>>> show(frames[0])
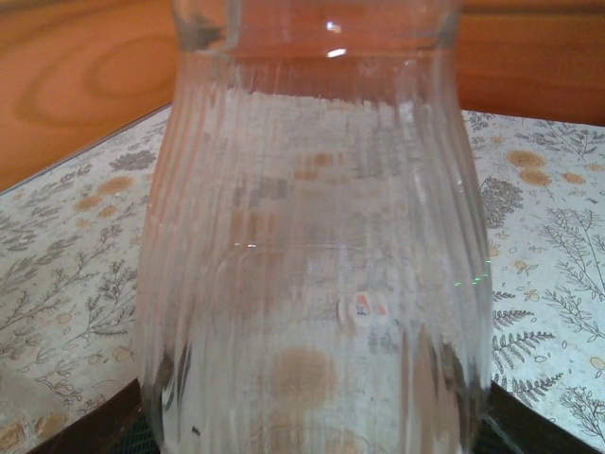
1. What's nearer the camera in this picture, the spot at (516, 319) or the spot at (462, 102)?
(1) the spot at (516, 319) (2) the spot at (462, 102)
1
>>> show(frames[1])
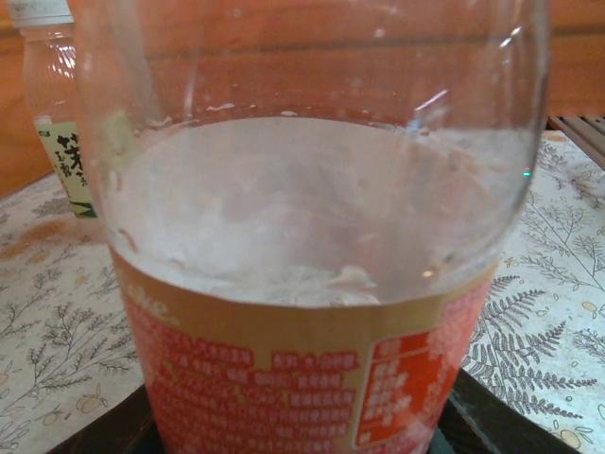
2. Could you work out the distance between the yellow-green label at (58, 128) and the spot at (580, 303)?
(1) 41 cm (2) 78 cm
1
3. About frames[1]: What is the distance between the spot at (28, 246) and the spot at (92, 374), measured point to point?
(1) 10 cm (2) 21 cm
2
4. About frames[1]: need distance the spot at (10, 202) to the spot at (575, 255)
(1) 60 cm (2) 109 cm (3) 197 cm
1
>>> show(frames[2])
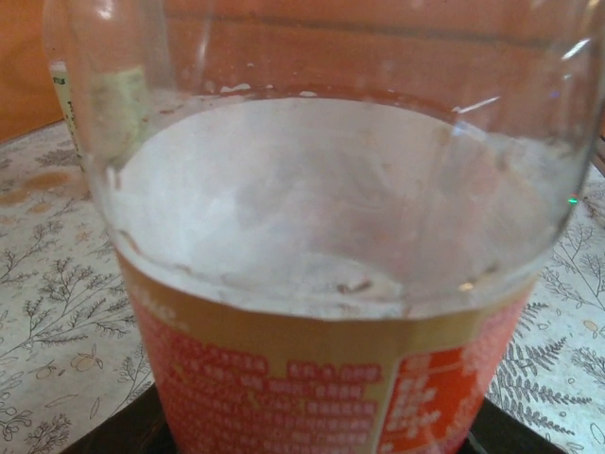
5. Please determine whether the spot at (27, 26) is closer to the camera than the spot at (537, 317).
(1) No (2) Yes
1
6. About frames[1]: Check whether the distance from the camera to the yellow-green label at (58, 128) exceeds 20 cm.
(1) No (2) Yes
2
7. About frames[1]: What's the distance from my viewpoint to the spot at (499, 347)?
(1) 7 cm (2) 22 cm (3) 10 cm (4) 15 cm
2
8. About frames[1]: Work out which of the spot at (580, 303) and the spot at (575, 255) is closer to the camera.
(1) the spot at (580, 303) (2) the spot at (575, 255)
1
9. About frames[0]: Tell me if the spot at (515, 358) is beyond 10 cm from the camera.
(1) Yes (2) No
1
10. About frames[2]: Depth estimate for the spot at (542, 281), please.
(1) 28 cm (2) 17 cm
1
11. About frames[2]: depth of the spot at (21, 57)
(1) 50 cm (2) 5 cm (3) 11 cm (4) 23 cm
1
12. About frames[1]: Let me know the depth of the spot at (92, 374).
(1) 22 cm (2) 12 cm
1
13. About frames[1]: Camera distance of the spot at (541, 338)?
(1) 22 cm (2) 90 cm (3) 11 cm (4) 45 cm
1
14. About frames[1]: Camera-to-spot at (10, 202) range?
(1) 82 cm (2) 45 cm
2
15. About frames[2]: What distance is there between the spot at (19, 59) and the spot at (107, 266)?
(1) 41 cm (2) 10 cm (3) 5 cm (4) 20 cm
1
